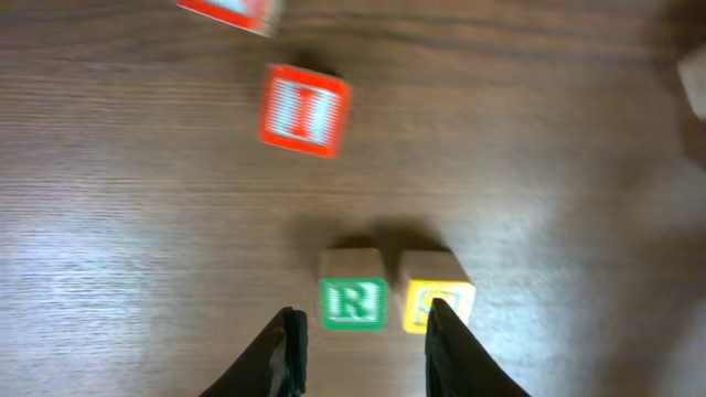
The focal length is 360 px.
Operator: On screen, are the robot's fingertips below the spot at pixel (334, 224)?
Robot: Yes
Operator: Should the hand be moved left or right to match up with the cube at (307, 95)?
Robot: Left
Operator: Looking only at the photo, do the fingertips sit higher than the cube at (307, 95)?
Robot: No
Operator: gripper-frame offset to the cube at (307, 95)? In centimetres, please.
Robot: 2 cm to the left, 5 cm up, 7 cm forward
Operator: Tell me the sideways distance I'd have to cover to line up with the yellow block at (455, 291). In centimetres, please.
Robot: 5 cm to the right
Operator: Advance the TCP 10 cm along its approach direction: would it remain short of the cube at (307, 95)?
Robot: No
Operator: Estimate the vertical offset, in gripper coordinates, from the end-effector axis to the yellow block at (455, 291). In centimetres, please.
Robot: 4 cm down
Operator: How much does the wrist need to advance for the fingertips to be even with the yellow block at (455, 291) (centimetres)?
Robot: 6 cm
